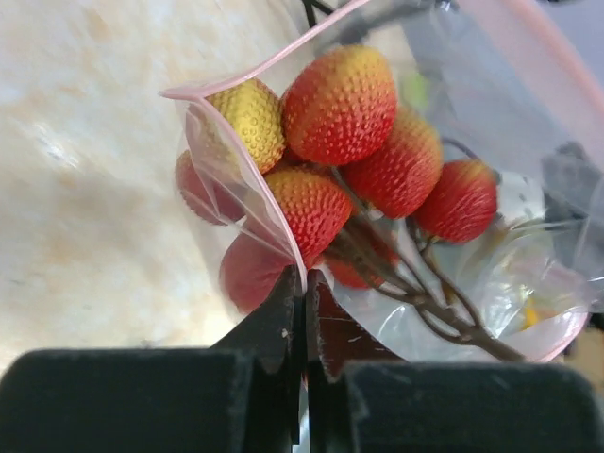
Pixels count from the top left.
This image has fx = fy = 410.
- which farther the surface at [8, 205] vs the surface at [161, 88]: the surface at [161, 88]
- distance camera to the surface at [277, 260]: 14.0 cm
- the surface at [100, 50] distance to camera: 28.9 cm
- distance from camera to the surface at [43, 294]: 26.2 cm
